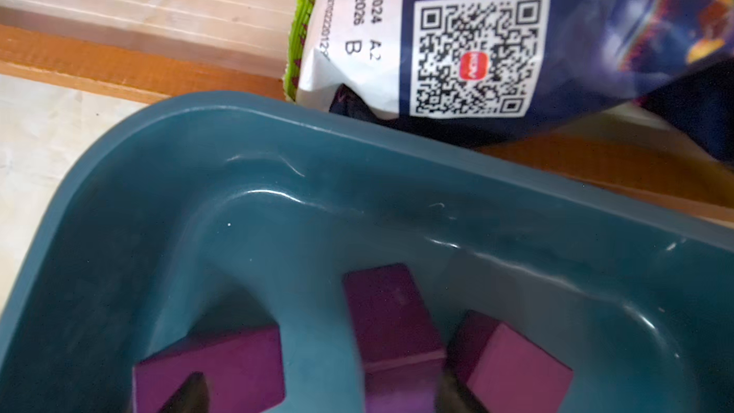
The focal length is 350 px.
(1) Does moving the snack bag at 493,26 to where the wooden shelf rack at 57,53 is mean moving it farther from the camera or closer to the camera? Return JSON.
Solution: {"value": "farther"}
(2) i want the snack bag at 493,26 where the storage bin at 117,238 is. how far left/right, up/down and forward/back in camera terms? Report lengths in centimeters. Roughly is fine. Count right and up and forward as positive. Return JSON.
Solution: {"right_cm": -11, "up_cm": -5, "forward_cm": 3}
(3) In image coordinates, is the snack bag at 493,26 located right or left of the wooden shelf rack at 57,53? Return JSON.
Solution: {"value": "right"}
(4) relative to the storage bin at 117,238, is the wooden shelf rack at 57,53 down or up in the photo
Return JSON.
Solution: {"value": "up"}
